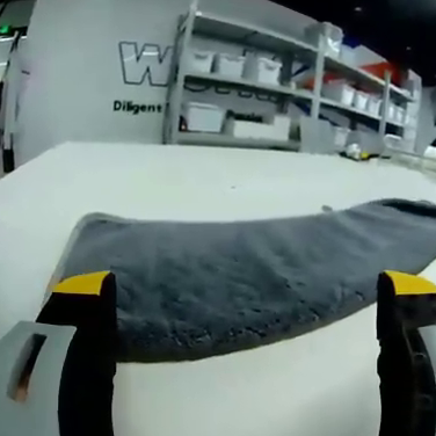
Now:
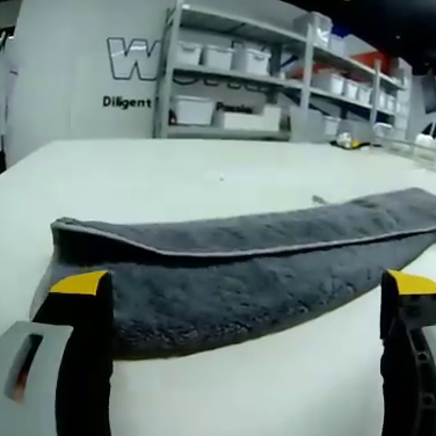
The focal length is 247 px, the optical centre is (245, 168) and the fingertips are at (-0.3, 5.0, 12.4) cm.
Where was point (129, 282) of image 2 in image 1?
[142, 284]
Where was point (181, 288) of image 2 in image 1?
[194, 293]
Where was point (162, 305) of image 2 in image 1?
[176, 309]
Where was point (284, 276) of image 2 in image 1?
[296, 284]
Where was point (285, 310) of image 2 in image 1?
[297, 317]
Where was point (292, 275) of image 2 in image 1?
[304, 283]
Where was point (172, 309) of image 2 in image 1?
[185, 313]
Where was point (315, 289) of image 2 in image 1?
[326, 297]
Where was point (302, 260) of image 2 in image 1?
[313, 268]
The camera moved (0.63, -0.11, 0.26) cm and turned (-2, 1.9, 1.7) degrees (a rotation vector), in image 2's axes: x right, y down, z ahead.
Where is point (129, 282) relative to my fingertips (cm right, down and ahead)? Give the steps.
In image 1: (142, 284)
Lens distortion: too large to triangulate
Depth by eye ≈ 14.9 cm
Right of the camera ≈ -8.3 cm
Down from the camera ≈ 8.2 cm
Offset = (right, down, depth) − fingertips = (-8.3, 8.2, 14.9) − (-0.3, 5.0, 12.4) = (-8.0, 3.2, 2.5) cm
Between the fingers? no
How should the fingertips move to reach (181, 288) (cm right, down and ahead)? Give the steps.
In image 1: (194, 293)
Lens distortion: too large to triangulate
Depth by eye ≈ 15.7 cm
Right of the camera ≈ -4.6 cm
Down from the camera ≈ 8.5 cm
Offset = (right, down, depth) − fingertips = (-4.6, 8.5, 15.7) − (-0.3, 5.0, 12.4) = (-4.3, 3.5, 3.3) cm
Between the fingers? no
